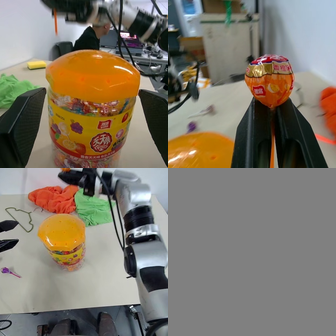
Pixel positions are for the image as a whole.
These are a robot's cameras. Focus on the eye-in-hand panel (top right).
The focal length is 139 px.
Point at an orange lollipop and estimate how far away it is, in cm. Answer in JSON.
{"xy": [270, 85], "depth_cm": 6.6}
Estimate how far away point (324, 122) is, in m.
0.438
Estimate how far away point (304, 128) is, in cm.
6.3
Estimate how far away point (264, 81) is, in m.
0.066
